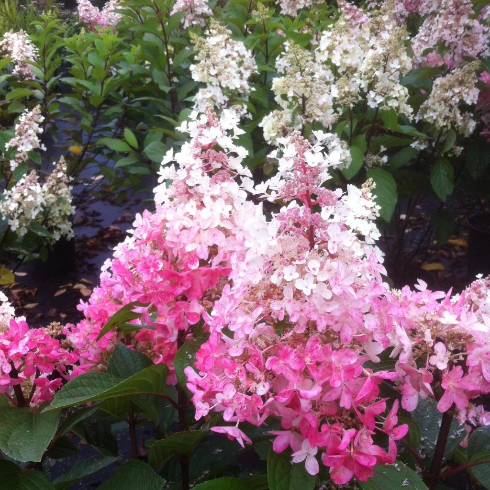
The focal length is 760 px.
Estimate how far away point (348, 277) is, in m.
0.74
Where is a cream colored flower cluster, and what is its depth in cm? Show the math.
Location: (299, 93)
Endpoints: (272, 142), (309, 51)
Apparent span = sqrt((309 - 272)**2 + (142 - 51)**2) = 98 px
Real span ~ 16.0 cm
Distance = focal length * real span / apparent span = 760 * 16.0 / 98 = 124.1 cm
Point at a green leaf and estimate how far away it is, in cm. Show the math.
Location: (110, 386)
Endpoints: (54, 396), (166, 376)
Apparent span = sqrt((166 - 54)**2 + (396 - 376)**2) = 114 px
Real span ~ 12.3 cm
Distance = focal length * real span / apparent span = 760 * 12.3 / 114 = 82.0 cm
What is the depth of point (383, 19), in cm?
126.3
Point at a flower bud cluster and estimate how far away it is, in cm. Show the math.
Location: (221, 69)
Endpoints: (212, 19), (229, 108)
Apparent span = sqrt((229 - 212)**2 + (108 - 19)**2) = 91 px
Real span ~ 16.2 cm
Distance = focal length * real span / apparent span = 760 * 16.2 / 91 = 135.3 cm
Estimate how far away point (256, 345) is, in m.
0.76
